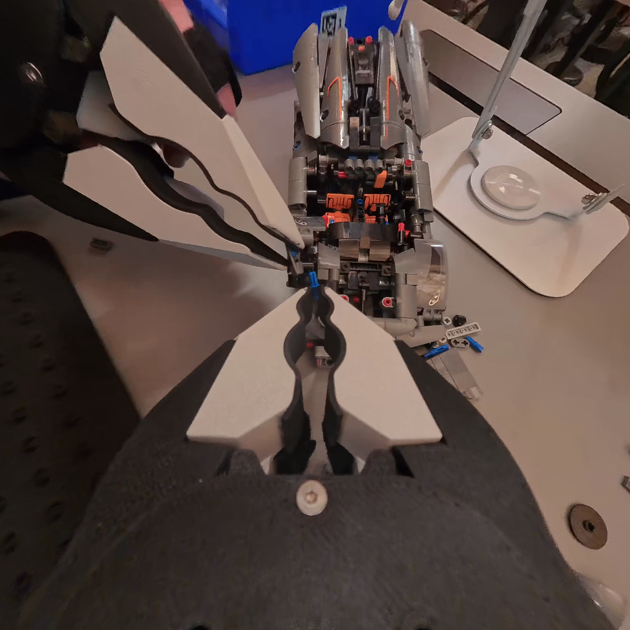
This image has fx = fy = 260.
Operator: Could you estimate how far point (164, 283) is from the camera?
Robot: 23 centimetres
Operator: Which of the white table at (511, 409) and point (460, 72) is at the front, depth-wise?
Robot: the white table at (511, 409)
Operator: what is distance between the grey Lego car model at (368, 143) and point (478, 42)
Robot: 43 centimetres
